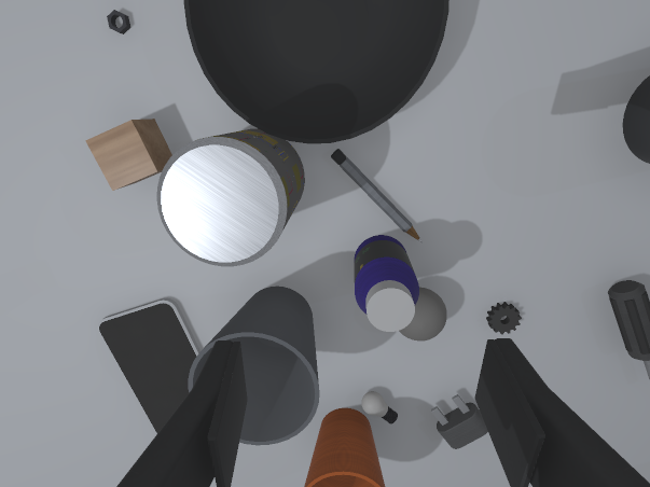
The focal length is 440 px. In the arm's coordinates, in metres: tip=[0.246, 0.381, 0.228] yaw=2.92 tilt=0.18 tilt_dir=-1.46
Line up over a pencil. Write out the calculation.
Pencil: at (374, 193)
Spot straight below the gripper: (354, 196)
Error right in the picture ≈ 0.016 m
Error up in the picture ≈ 0.004 m
Picture right, in the arm's axes = (cos(yaw), sin(yaw)) = (cos(2.92), sin(2.92)) = (-0.976, 0.220)
Picture up, in the arm's axes = (-sin(yaw), cos(yaw)) = (-0.220, -0.976)
Move = error right × picture right + error up × picture up = 0.016 × (-0.976, 0.220) + 0.004 × (-0.220, -0.976) = (-0.016, 0.000) m
Goal = tip + move = (0.246, 0.381) + (-0.016, 0.000) = (0.230, 0.381) m
Length of the move = √((-0.016)² + 0.000²) = 0.016 m
Already lined up (within 0.02 m)? 0.016 < 0.02, so yes
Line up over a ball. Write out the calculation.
Ball: at (426, 317)
Spot straight below the gripper: (354, 196)
Error right in the picture ≈ 0.056 m
Error up in the picture ≈ -0.084 m
Picture right, in the arm's axes = (cos(yaw), sin(yaw)) = (cos(2.92), sin(2.92)) = (-0.976, 0.220)
Picture up, in the arm's axes = (-sin(yaw), cos(yaw)) = (-0.220, -0.976)
Move = error right × picture right + error up × picture up = 0.056 × (-0.976, 0.220) + (-0.084) × (-0.220, -0.976) = (-0.036, 0.094) m
Goal = tip + move = (0.246, 0.381) + (-0.036, 0.094) = (0.210, 0.475) m
Length of the move = √((-0.036)² + 0.094²) = 0.101 m
Already lined up (within 0.02 m)? 0.101 ≥ 0.02, so no
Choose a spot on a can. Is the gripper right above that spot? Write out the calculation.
Can: at (230, 195)
Spot straight below the gripper: (354, 196)
Error right in the picture ≈ -0.069 m
Error up in the picture ≈ 0.020 m
Picture right, in the arm's axes = (cos(yaw), sin(yaw)) = (cos(2.92), sin(2.92)) = (-0.976, 0.220)
Picture up, in the arm's axes = (-sin(yaw), cos(yaw)) = (-0.220, -0.976)
Move = error right × picture right + error up × picture up = -0.069 × (-0.976, 0.220) + 0.020 × (-0.220, -0.976) = (0.063, -0.035) m
Goal = tip + move = (0.246, 0.381) + (0.063, -0.035) = (0.309, 0.346) m
Length of the move = √(0.063² + (-0.035)²) = 0.072 m
Lined up (within 0.02 m)? 0.072 ≥ 0.02, so no
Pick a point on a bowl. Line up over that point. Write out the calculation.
Bowl: at (316, 60)
Spot straight below the gripper: (354, 196)
Error right in the picture ≈ -0.028 m
Error up in the picture ≈ 0.098 m
Picture right, in the arm's axes = (cos(yaw), sin(yaw)) = (cos(2.92), sin(2.92)) = (-0.976, 0.220)
Picture up, in the arm's axes = (-sin(yaw), cos(yaw)) = (-0.220, -0.976)
Move = error right × picture right + error up × picture up = -0.028 × (-0.976, 0.220) + 0.098 × (-0.220, -0.976) = (0.006, -0.102) m
Goal = tip + move = (0.246, 0.381) + (0.006, -0.102) = (0.252, 0.279) m
Length of the move = √(0.006² + (-0.102)²) = 0.102 m
Already lined up (within 0.02 m)? 0.102 ≥ 0.02, so no
